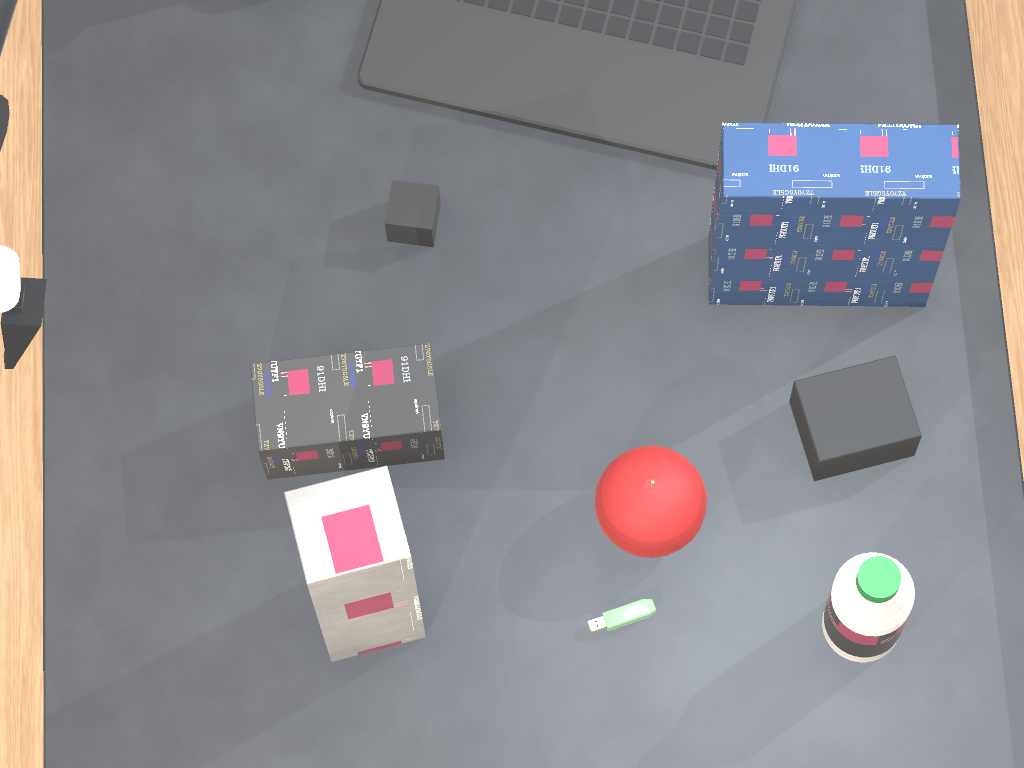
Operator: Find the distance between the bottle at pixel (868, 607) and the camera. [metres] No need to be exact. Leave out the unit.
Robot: 2.0
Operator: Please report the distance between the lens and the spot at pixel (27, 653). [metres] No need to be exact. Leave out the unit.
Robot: 3.0
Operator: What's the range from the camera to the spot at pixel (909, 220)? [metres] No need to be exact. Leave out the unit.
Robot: 2.0
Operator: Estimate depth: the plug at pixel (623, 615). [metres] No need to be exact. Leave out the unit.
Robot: 2.1
